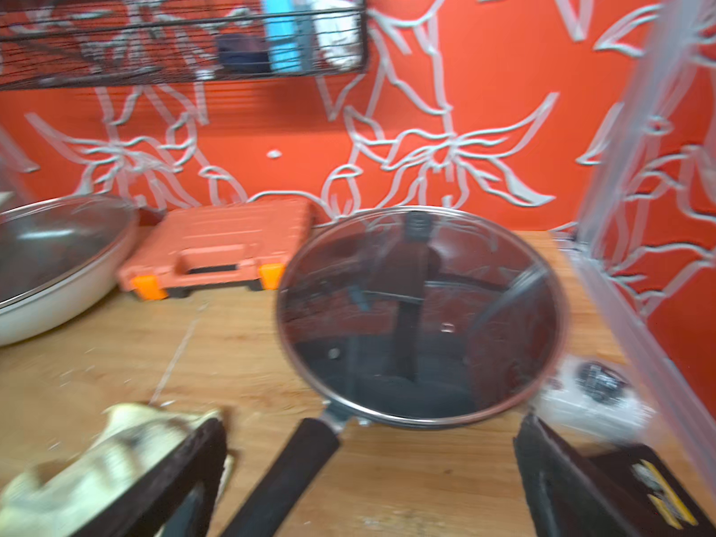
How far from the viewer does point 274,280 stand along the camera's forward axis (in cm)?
46.2

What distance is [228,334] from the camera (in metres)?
0.422

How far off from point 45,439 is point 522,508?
476 millimetres

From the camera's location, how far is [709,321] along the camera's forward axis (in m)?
0.328

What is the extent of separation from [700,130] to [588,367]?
1.013ft

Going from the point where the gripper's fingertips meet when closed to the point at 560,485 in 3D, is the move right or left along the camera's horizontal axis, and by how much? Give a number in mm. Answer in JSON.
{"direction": "right", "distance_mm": 44}

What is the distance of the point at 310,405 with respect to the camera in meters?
0.335

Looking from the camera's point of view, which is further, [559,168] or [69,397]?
[559,168]

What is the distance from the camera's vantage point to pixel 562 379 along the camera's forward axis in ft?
0.942

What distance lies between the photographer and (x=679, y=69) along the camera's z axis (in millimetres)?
355

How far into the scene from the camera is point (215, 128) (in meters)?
0.560

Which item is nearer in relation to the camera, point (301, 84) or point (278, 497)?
point (278, 497)

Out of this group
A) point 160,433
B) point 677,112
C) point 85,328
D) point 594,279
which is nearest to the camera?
point 160,433

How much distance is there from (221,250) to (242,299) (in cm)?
7.8

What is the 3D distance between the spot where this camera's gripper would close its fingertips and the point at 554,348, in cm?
23.0

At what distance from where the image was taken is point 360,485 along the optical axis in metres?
0.274

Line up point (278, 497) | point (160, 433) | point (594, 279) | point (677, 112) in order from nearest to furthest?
1. point (278, 497)
2. point (160, 433)
3. point (677, 112)
4. point (594, 279)

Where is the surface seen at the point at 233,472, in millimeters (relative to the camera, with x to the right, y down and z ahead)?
(-117, 180, 294)

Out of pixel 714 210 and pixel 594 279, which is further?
pixel 594 279

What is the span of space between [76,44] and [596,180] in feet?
2.933

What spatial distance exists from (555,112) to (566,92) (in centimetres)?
2.7

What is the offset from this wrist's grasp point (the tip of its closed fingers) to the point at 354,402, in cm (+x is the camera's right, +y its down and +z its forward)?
(-0.8, 4.8, 13.9)

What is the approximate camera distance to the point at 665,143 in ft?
1.246

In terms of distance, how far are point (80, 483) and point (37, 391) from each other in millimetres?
192

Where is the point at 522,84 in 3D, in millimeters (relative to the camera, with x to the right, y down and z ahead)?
(253, -263, 442)

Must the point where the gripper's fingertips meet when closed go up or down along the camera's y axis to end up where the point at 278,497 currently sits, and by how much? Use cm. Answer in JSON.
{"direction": "down", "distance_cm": 8.3}

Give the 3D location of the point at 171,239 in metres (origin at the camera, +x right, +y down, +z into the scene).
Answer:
(-0.309, -0.045, 0.513)
